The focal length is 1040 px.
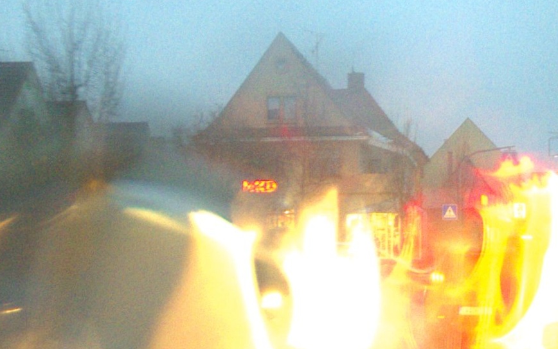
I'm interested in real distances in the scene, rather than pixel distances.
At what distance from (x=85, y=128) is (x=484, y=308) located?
279 inches

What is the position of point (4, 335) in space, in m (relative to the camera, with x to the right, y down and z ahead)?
(-3.43, 1.94, 13.36)

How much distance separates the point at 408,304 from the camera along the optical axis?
51.0ft

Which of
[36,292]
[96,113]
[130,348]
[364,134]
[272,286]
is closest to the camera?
[36,292]

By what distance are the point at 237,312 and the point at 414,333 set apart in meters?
2.70

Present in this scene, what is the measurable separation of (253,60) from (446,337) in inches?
1861

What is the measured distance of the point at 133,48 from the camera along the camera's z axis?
58.3 feet

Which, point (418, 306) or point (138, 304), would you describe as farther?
point (138, 304)

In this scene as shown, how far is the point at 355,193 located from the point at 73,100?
4404 centimetres

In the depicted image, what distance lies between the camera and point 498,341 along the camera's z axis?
15.2 m

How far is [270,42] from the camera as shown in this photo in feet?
203

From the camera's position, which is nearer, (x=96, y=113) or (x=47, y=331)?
(x=47, y=331)

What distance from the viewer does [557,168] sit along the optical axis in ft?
147

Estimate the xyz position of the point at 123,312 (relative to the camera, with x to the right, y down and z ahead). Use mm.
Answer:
(-2814, 2411, 19206)

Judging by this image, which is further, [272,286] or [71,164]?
[71,164]

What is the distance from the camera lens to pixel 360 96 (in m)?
72.6

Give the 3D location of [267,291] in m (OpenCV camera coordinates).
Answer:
(-0.17, 1.63, 15.20)

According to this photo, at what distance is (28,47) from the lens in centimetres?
1745

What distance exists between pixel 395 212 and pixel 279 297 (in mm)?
38307

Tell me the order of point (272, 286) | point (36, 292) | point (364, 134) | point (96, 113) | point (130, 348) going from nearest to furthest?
point (36, 292) → point (272, 286) → point (96, 113) → point (130, 348) → point (364, 134)

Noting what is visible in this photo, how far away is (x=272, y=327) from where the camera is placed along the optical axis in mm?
15243

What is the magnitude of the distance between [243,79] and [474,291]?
47.3m

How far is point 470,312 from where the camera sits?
1541cm
